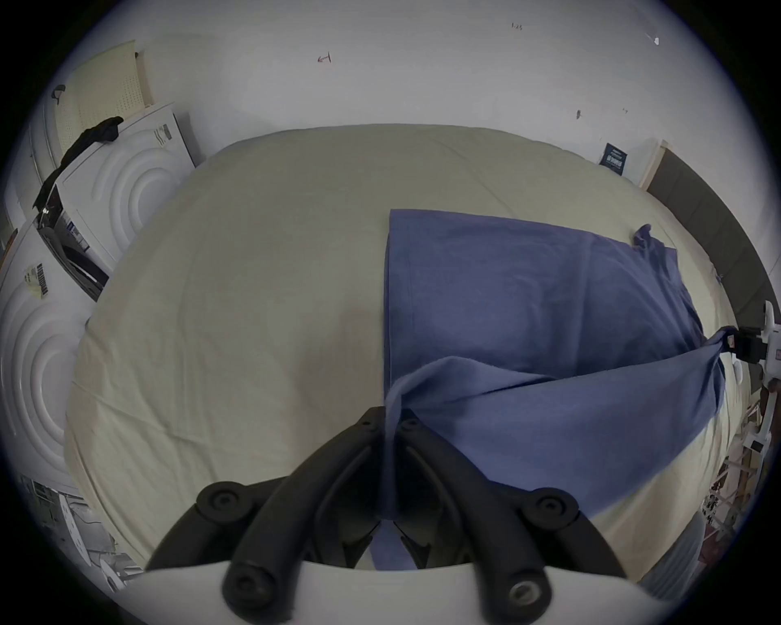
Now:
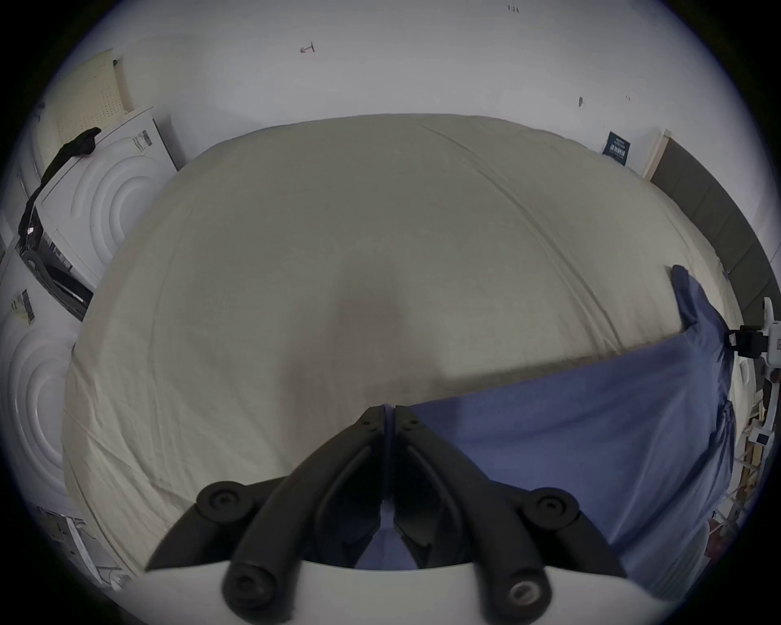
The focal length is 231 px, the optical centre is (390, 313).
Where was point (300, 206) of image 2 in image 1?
[323, 200]
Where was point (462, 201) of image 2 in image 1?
[461, 201]
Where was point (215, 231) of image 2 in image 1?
[244, 217]
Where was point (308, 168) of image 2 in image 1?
[327, 169]
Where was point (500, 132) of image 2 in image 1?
[499, 143]
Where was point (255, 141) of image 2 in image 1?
[273, 142]
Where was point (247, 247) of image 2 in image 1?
[276, 231]
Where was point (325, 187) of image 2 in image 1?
[344, 186]
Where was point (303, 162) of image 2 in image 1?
[322, 163]
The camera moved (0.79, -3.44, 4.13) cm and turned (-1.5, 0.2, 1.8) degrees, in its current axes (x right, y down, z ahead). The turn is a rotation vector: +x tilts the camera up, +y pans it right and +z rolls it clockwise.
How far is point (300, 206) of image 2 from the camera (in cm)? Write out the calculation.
In image 1: (323, 200)
Lens distortion: too large to triangulate
Depth: about 24.1 cm
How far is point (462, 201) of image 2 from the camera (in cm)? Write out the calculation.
In image 1: (461, 201)
Lens distortion: too large to triangulate
Depth: about 23.5 cm
